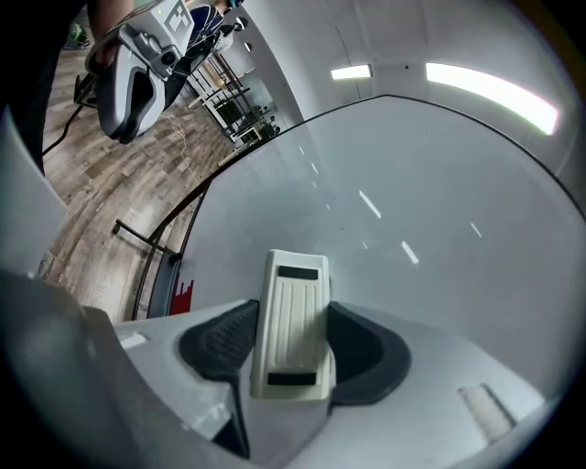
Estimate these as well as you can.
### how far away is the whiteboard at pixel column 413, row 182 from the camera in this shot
145 mm

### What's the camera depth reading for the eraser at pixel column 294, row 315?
87 mm

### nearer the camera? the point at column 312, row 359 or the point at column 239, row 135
The point at column 312, row 359

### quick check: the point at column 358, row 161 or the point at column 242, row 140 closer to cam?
The point at column 358, row 161

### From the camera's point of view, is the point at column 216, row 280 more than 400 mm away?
No

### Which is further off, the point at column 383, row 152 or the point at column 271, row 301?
The point at column 383, row 152

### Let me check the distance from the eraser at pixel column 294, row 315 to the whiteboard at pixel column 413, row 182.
210 mm

